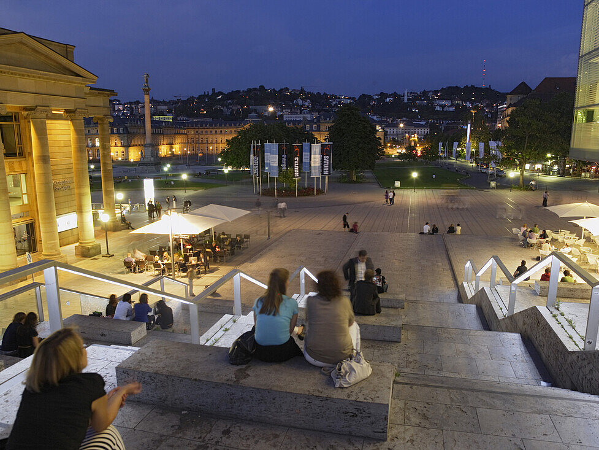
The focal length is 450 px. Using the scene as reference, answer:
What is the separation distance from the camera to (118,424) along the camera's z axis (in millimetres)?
3863

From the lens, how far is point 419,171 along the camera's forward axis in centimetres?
7787

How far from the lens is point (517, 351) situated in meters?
7.03

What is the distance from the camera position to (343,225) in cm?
2683

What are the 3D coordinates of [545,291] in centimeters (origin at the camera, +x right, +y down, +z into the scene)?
(548, 147, 1008)

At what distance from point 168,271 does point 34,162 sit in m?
7.58

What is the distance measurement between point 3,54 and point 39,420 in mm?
18084

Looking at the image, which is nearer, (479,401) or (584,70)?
(479,401)

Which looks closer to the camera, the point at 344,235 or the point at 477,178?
the point at 344,235

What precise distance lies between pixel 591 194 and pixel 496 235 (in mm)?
24536

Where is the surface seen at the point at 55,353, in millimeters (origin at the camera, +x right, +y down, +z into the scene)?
(-1428, 749, 2576)

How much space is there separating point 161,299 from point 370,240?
1480 centimetres

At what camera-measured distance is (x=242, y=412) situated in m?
3.86

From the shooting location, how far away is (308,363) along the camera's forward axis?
4.21m

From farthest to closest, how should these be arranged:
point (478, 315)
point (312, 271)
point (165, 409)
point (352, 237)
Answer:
point (352, 237) → point (312, 271) → point (478, 315) → point (165, 409)

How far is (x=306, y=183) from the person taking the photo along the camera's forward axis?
5820 centimetres

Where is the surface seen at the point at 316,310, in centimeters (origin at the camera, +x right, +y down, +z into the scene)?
(16, 81, 426)

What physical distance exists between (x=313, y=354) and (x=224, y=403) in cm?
90

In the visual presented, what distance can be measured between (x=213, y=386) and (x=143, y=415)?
73cm

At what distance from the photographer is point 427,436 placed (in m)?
3.68

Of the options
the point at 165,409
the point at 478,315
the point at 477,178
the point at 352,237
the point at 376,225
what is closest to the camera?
the point at 165,409

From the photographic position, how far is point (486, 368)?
21.8ft

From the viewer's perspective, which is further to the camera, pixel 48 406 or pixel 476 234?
pixel 476 234
